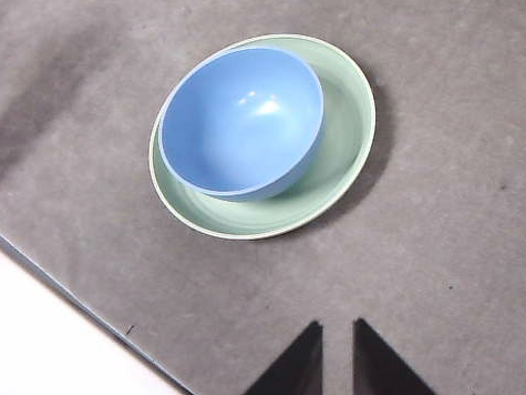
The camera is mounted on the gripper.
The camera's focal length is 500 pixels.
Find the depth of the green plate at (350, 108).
42.7 cm
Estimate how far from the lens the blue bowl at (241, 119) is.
44.2 cm
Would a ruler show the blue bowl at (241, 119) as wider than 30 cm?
no
